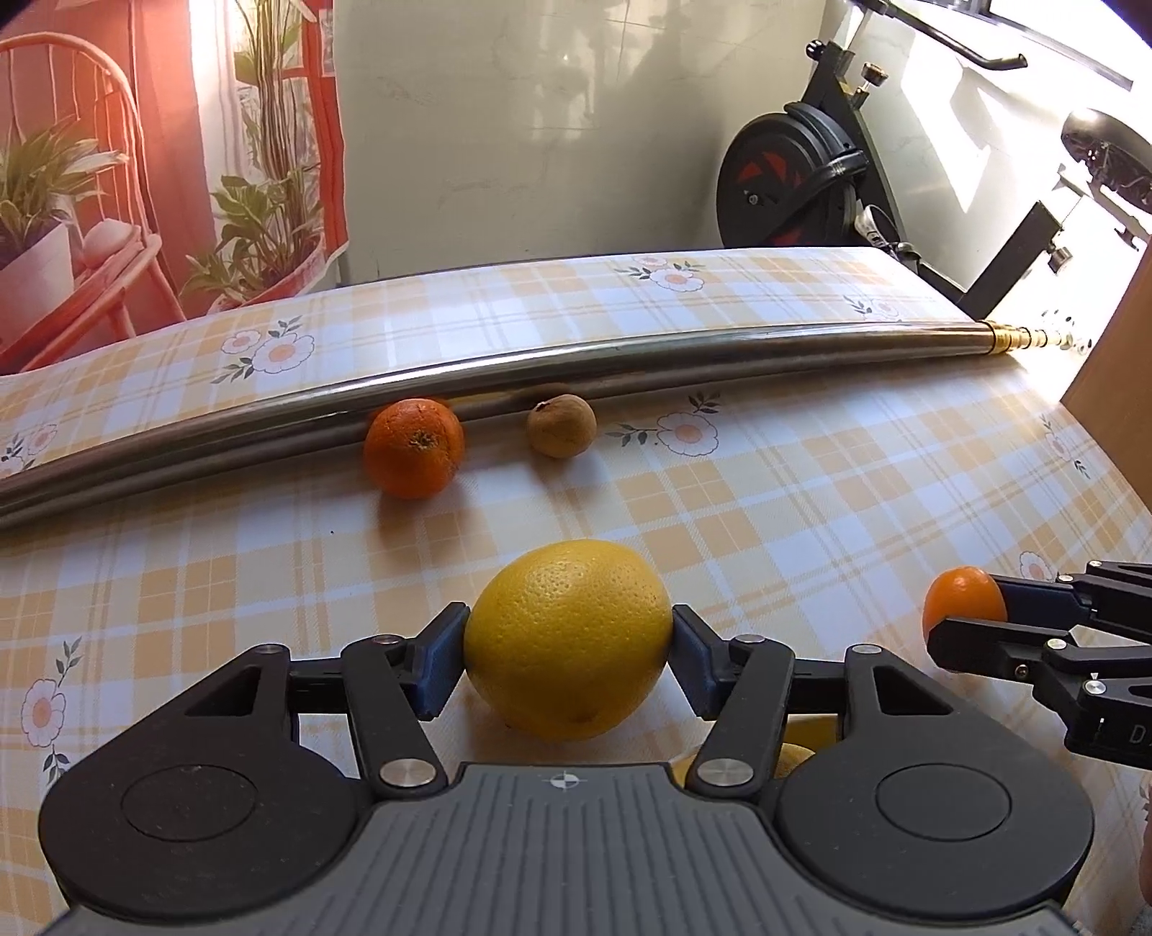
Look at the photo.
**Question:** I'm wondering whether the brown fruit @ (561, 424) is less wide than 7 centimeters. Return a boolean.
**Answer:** True

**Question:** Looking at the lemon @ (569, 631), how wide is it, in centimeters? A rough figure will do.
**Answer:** 5 centimeters.

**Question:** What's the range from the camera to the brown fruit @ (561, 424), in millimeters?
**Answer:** 218 millimeters.

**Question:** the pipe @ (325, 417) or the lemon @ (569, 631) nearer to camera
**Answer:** The lemon.

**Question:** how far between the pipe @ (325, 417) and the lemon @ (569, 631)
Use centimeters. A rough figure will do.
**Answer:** 15 centimeters.

